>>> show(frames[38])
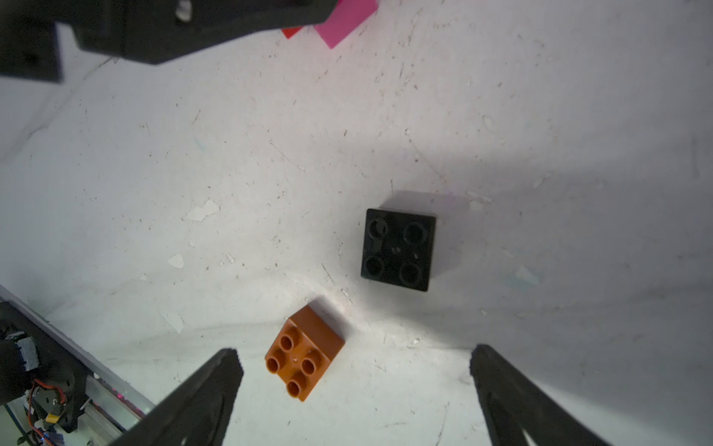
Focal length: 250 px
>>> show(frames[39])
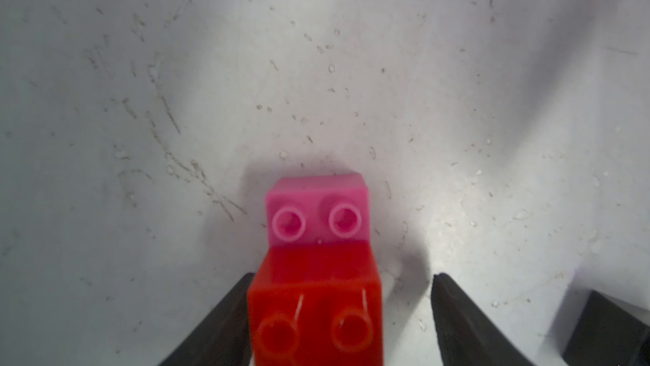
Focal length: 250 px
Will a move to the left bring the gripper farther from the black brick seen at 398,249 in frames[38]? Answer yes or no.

Yes

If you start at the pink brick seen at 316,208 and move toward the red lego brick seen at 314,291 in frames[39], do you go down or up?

Down

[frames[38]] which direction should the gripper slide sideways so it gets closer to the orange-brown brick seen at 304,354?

Left

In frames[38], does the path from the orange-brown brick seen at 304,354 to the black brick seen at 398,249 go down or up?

Up

